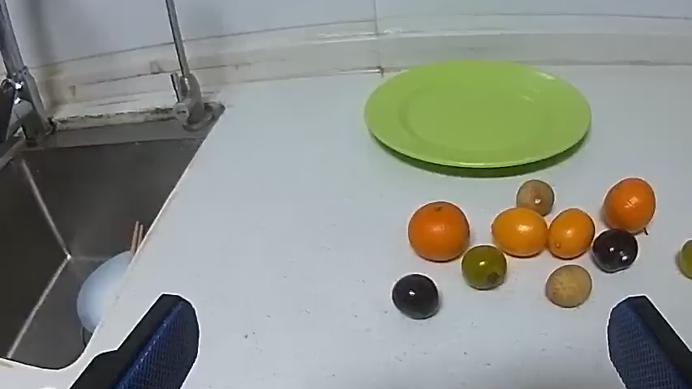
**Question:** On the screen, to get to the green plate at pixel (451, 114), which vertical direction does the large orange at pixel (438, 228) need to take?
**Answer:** Up

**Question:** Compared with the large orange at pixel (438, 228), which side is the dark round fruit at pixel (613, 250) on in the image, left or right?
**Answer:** Right

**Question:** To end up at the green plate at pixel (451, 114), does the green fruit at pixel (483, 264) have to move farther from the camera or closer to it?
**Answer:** Farther

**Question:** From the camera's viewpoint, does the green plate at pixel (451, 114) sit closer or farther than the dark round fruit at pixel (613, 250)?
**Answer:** Farther

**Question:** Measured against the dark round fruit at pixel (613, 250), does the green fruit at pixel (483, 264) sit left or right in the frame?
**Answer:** Left

